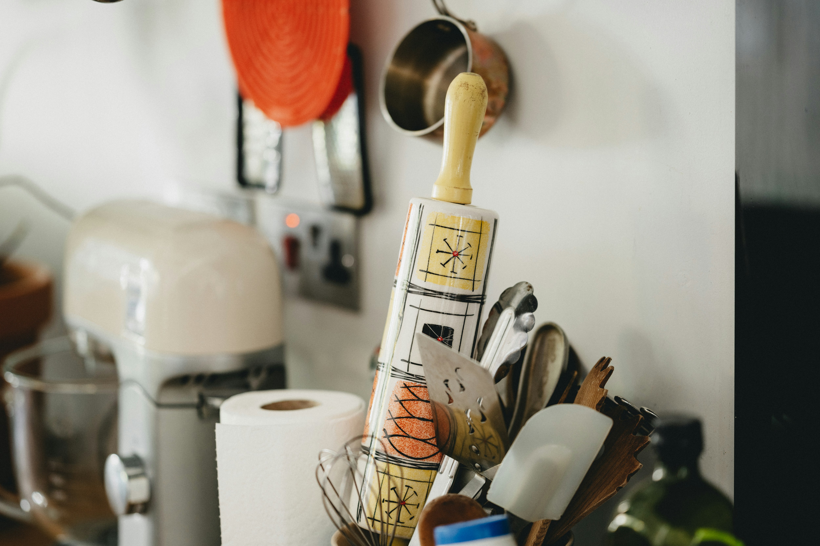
[request] check: width of the bottle cap seen at (678,437) < 5 centimetres? (Y/N)
[reply] Y.
[request] Estimate the distance from the camera to the bottle cap seen at (678,437). (Unit: cm)
[reply] Roughly 52.9 centimetres.
[request] What's the z-distance of the paper towel cardboard tube seen at (290,405) from the camera (cm)?
[reply] Roughly 78.0 centimetres.
